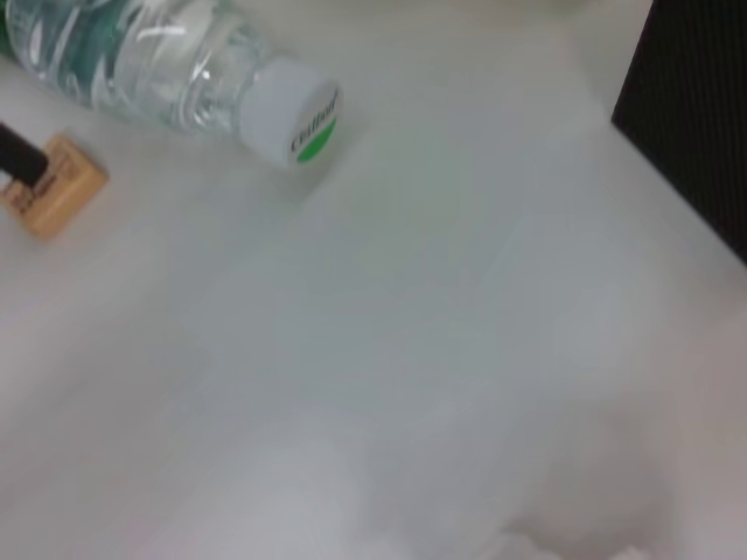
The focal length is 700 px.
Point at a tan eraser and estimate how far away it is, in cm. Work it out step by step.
Pixel: (51, 186)
Edge pixels: (19, 221), (86, 154)
Size in the image = √((86 - 19)² + (221 - 154)²) = 95 px
Actual size ≈ 3.2 cm
Distance from the camera = focal length · actual size / size in the image = 700 · 3.2 / 95 = 23.6 cm
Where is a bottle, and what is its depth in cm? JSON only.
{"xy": [175, 70], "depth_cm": 21.5}
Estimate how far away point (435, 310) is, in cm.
22.6
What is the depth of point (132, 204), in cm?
25.2
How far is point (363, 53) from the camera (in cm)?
25.1
